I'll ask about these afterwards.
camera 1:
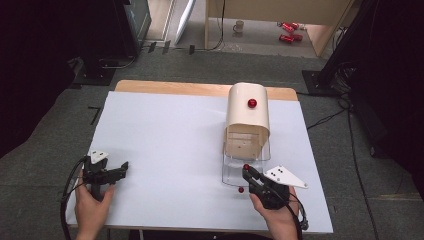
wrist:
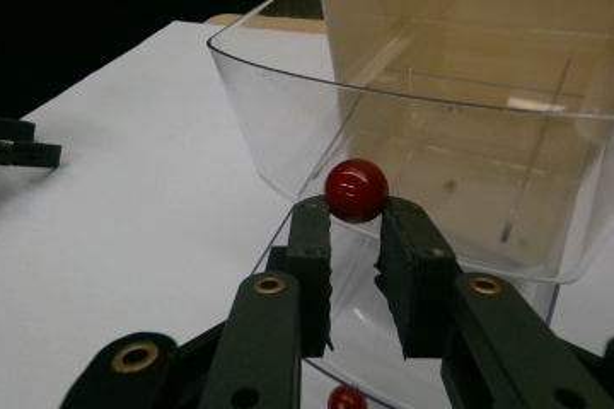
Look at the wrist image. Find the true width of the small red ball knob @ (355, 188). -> roughly 1.8cm
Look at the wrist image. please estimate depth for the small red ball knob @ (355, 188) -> roughly 10.1cm
